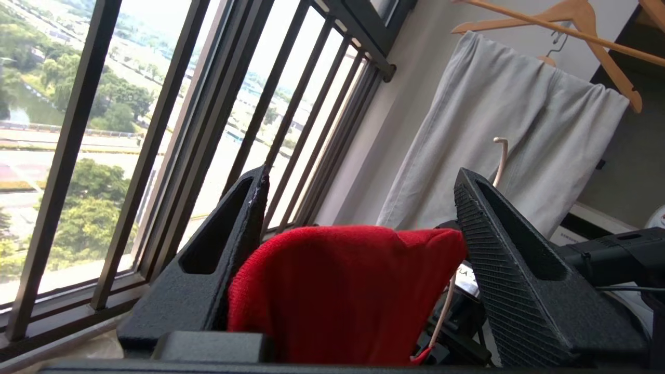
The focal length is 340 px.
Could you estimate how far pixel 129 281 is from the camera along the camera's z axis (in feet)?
2.43

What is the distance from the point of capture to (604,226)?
1.33 meters

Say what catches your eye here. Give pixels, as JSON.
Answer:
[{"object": "tan wooden hanger", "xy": [587, 21]}]

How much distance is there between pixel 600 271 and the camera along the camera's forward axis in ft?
1.30

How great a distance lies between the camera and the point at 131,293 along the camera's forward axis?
0.73 metres

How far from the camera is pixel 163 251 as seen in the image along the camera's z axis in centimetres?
75.3
